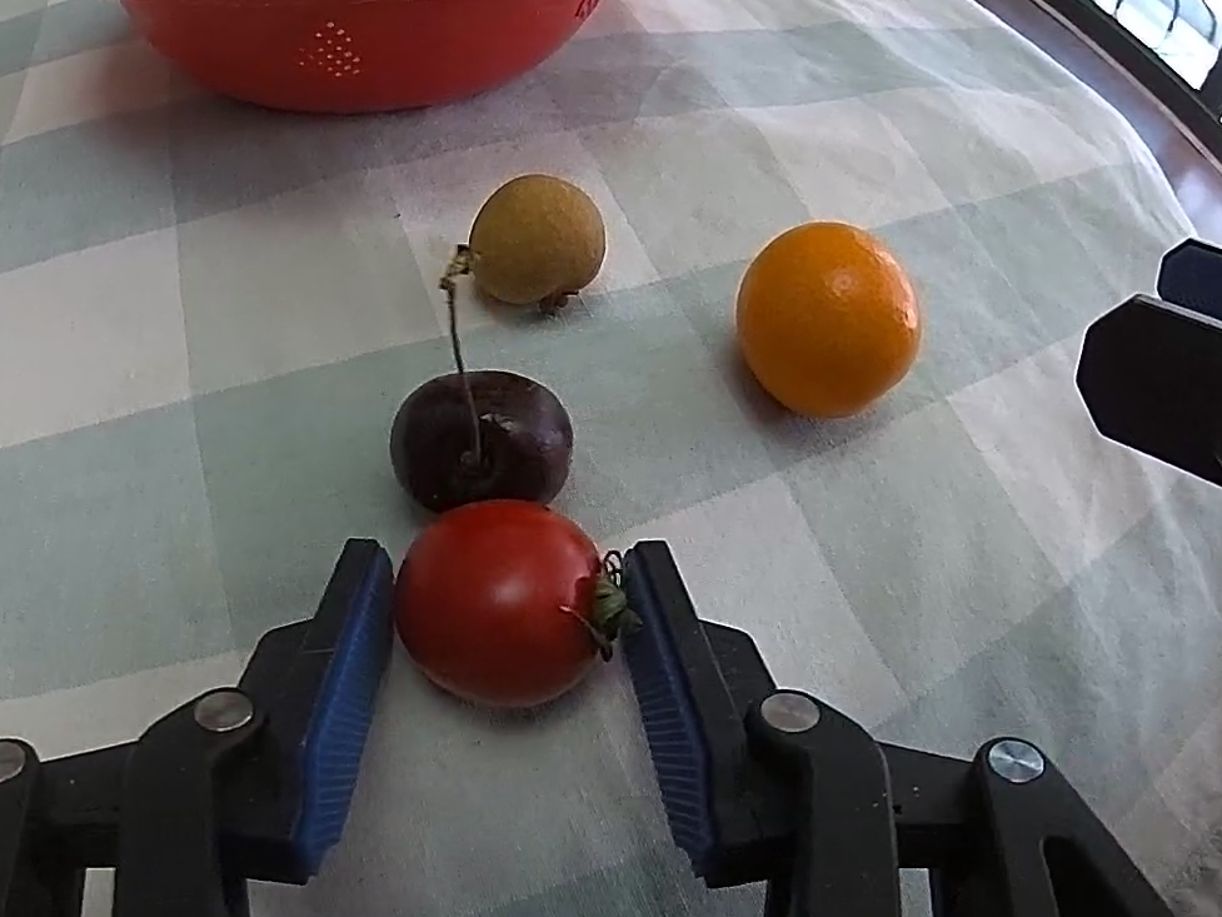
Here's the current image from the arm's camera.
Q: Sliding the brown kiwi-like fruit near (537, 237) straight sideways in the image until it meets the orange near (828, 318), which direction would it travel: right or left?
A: right
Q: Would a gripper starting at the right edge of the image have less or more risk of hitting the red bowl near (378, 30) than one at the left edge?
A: less
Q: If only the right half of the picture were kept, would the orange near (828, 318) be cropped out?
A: no
